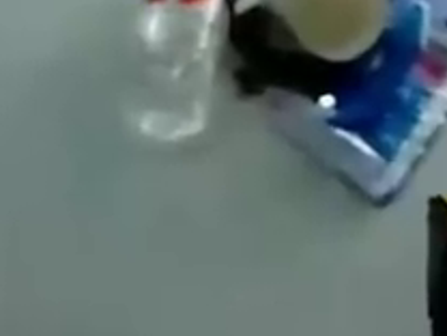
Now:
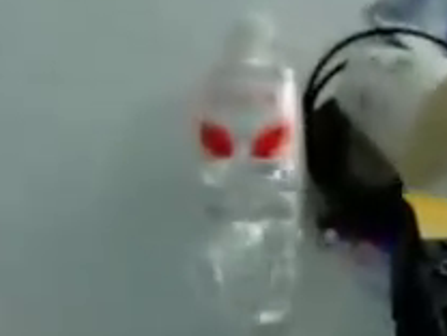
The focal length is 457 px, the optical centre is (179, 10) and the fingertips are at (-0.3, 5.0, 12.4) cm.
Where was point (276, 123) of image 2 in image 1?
out of view
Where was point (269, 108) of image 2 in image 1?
out of view
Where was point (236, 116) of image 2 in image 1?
out of view
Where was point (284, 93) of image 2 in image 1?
out of view
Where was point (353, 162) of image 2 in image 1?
[271, 39]
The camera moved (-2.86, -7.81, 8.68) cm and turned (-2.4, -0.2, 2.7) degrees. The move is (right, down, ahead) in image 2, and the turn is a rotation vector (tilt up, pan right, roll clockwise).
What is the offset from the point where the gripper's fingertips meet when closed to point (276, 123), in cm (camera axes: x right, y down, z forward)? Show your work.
Same point in image 1: out of view, so can't triangulate
Depth ~ 19.9 cm
Right of the camera ~ 4.4 cm
Down from the camera ~ 5.1 cm
Offset = (right, down, depth) - fingertips = (4.4, 5.1, 19.9) - (-0.3, 5.0, 12.4) = (4.7, 0.1, 7.5) cm
Would the fingertips close on that exact spot? no
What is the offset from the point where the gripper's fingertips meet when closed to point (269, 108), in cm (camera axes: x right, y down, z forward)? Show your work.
Same point in image 1: out of view, so can't triangulate
Depth ~ 20.6 cm
Right of the camera ~ 4.2 cm
Down from the camera ~ 4.5 cm
Offset = (right, down, depth) - fingertips = (4.2, 4.5, 20.6) - (-0.3, 5.0, 12.4) = (4.5, -0.5, 8.2) cm
Would the fingertips close on that exact spot? no
